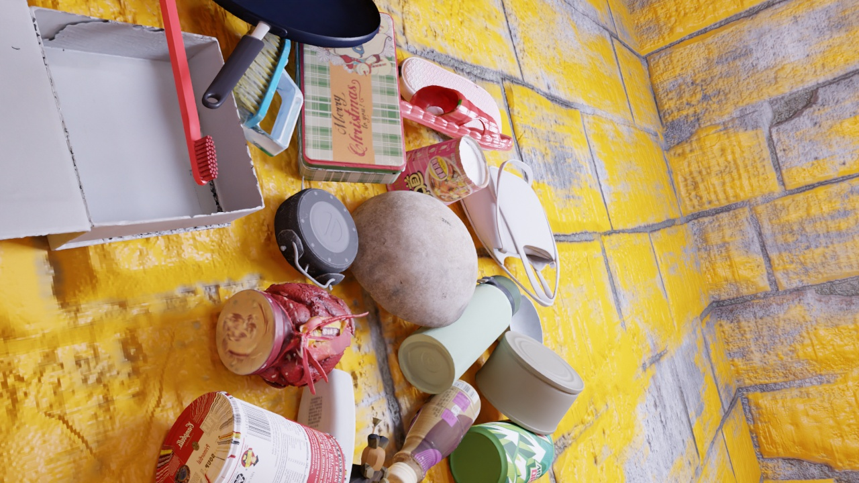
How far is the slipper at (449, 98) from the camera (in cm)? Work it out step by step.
Edges: (400, 93), (510, 137)
Physical size across the line of sight ≈ 17.9 cm
Apparent size = sqrt((510 - 400)^2 + (137 - 93)^2) = 118 px
Focal length ≈ 620 px
Depth = focal length * physical size / apparent size = 620 * 17.9 / 118 = 94.1 cm
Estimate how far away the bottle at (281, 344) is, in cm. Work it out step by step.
Edges: (219, 314), (367, 314)
Physical size across the line of sight ≈ 12.9 cm
Apparent size = 367 - 219 = 148 px
Depth = focal length * physical size / apparent size = 620 * 12.9 / 148 = 54.0 cm
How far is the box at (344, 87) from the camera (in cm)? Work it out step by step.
Edges: (380, 12), (385, 183)
Physical size across the line of sight ≈ 19.0 cm
Apparent size = sqrt((385 - 380)^2 + (183 - 12)^2) = 171 px
Depth = focal length * physical size / apparent size = 620 * 19.0 / 171 = 68.9 cm
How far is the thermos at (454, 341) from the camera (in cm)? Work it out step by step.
Edges: (408, 382), (511, 279)
Physical size across the line of sight ≈ 18.7 cm
Apparent size = sqrt((511 - 408)^2 + (382 - 279)^2) = 146 px
Depth = focal length * physical size / apparent size = 620 * 18.7 / 146 = 79.4 cm
